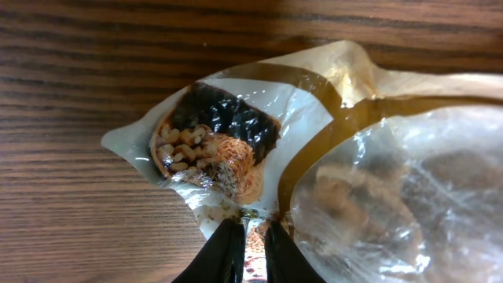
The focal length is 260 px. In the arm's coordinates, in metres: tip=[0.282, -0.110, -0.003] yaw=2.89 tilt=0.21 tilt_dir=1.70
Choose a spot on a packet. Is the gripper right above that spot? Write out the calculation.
Packet: pixel (268, 113)
Where the gripper would land: (249, 232)
Gap right in the image ~ 0.005 m
Gap up in the image ~ 0.049 m
Image right, in the arm's axes = (cos(yaw), sin(yaw)) = (cos(2.89), sin(2.89)) = (-0.969, 0.249)
Image up, in the arm's axes = (-sin(yaw), cos(yaw)) = (-0.249, -0.969)
Move = gap right * image right + gap up * image up = 0.005 * (-0.969, 0.249) + 0.049 * (-0.249, -0.969) = (-0.017, -0.046) m
Goal = tip + move = (0.282, -0.110) + (-0.017, -0.046) = (0.265, -0.156) m
Distance to move = sqrt((-0.017)**2 + (-0.046)**2) = 0.049 m
Lined up (within 0.02 m)? 0.049 >= 0.02, so no
